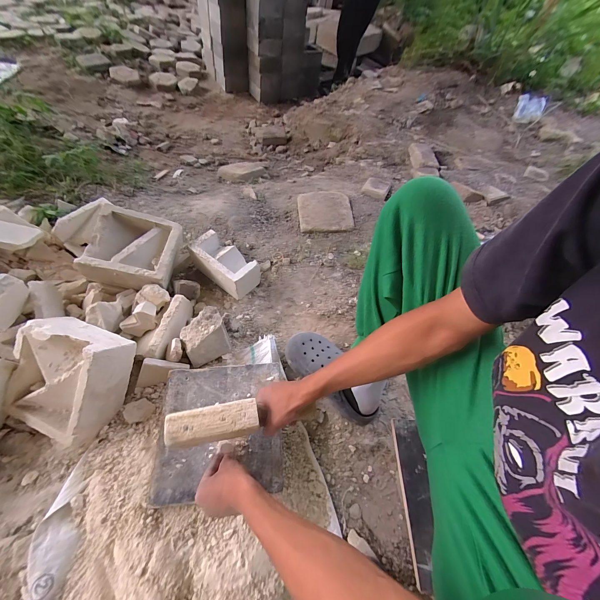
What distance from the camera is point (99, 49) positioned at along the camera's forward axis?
171.7cm

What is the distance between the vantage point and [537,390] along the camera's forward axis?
23.0 cm

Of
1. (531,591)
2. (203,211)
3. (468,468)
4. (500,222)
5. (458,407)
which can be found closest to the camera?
(531,591)

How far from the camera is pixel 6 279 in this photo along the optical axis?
1.767ft

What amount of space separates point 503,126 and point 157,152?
2.117 m

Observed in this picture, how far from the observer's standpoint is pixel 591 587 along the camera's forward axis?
0.168 metres

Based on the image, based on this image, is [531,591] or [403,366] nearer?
[531,591]

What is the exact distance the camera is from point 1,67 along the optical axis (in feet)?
4.916

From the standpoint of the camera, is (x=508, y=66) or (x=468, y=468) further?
(x=508, y=66)

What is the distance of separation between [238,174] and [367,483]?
1.352 metres

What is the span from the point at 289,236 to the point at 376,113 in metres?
1.134

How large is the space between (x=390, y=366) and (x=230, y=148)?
172.6 centimetres

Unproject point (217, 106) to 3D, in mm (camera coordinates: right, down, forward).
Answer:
(-595, -1396, 1864)

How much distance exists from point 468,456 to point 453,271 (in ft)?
0.826

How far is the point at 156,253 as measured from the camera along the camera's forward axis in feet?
2.326

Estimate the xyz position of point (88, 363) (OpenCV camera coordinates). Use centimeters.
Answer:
(-38.9, 11.7, 47.6)

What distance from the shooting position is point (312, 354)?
0.625 m

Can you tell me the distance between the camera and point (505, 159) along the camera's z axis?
4.733 ft

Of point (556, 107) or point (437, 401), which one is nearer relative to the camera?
point (437, 401)

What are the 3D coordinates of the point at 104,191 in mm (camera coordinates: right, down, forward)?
(-716, -397, 944)

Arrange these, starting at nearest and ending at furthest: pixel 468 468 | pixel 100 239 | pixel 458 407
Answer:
pixel 468 468 < pixel 458 407 < pixel 100 239

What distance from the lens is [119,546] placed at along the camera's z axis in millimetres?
432

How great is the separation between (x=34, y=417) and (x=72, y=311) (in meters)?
0.266
